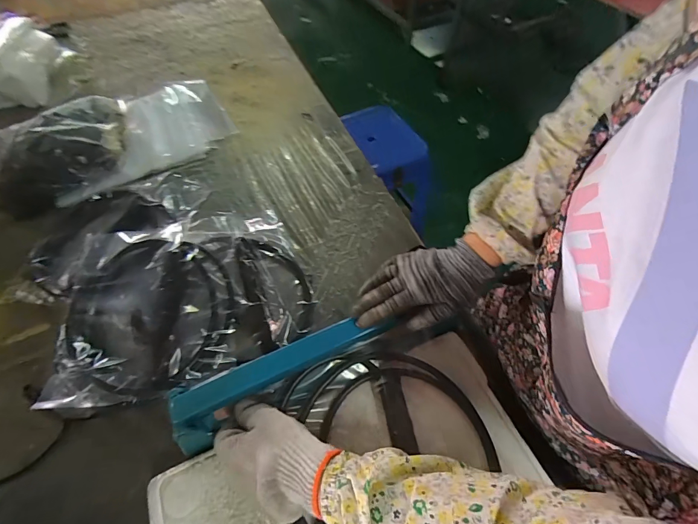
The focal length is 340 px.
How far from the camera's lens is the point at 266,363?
1.271ft

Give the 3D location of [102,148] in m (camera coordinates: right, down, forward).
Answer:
(-0.482, -0.221, 0.663)

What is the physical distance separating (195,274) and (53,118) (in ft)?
1.604

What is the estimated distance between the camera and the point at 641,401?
0.541ft

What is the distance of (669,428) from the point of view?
0.153m

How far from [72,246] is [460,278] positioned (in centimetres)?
64.9

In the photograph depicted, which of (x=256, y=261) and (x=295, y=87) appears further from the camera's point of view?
(x=295, y=87)

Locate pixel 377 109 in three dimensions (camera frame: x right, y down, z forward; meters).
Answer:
(0.097, -0.519, 1.154)

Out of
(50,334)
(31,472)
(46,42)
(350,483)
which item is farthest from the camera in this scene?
(46,42)

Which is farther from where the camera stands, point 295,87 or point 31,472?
point 295,87

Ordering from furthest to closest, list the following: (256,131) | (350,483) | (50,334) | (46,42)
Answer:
(46,42)
(256,131)
(50,334)
(350,483)

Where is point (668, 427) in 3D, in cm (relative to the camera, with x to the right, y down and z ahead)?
(14.5, 7.5, 15.4)

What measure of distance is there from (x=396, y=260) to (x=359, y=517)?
275 millimetres

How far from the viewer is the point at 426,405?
40.4 centimetres

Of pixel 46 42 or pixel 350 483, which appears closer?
pixel 350 483

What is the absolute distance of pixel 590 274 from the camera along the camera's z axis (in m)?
0.201

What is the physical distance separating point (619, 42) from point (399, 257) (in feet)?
0.952

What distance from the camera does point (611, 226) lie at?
18.8 centimetres

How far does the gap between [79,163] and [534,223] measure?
30.99 inches

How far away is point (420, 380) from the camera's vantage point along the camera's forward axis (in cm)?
41.8

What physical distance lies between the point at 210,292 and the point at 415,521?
0.412 metres

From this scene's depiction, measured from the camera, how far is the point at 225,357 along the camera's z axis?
47.3 centimetres

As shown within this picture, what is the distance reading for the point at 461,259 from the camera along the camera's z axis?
399mm
